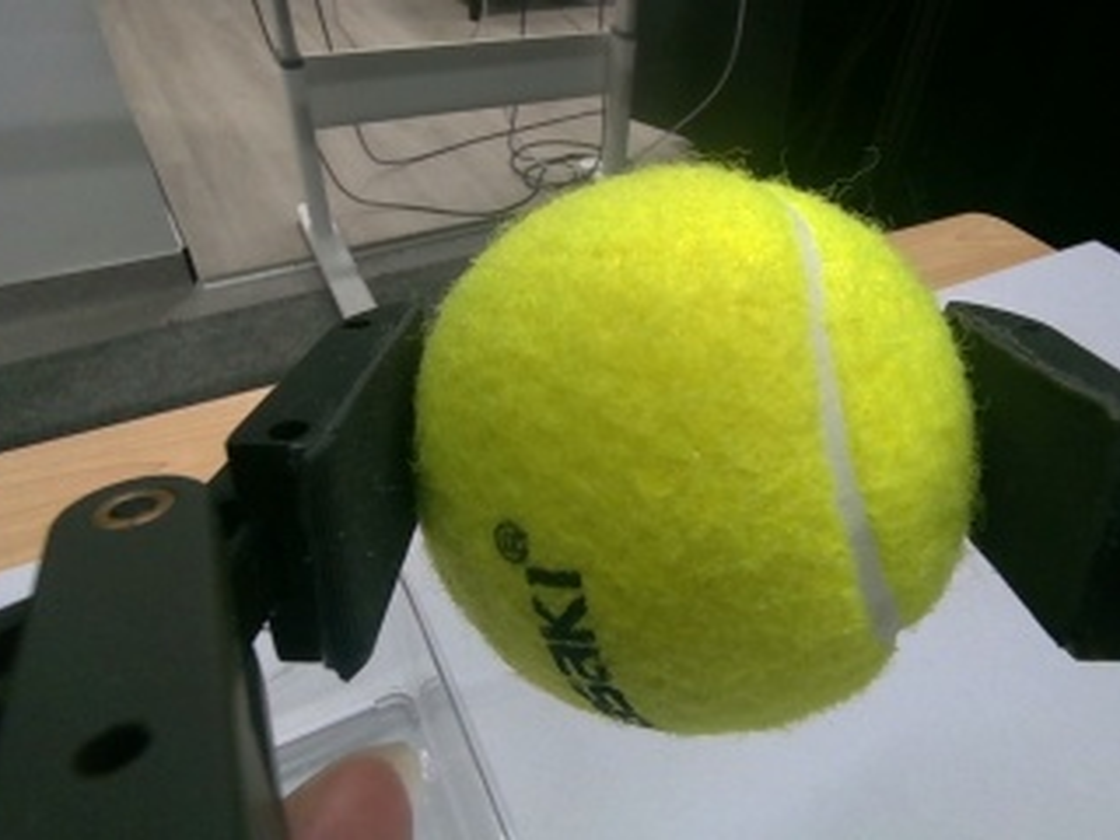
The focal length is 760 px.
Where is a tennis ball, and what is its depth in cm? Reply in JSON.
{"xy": [698, 414], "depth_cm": 7.3}
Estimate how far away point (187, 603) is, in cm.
6.2
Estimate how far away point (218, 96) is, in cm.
236.2
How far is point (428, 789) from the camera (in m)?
0.24
